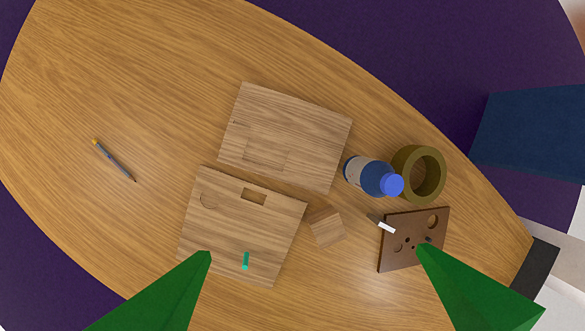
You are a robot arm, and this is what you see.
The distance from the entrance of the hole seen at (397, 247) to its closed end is 0.3 cm.
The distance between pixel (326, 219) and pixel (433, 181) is 22.8 cm.
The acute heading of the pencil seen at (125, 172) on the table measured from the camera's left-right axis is 39 deg.
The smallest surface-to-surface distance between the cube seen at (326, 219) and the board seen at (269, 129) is 2.1 cm.
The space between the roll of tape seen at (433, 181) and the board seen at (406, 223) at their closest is 2.5 cm.
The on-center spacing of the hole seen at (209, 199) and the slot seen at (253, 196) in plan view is 7.5 cm.
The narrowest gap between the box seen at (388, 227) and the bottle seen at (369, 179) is 5.8 cm.
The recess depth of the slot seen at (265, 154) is 0.4 cm.
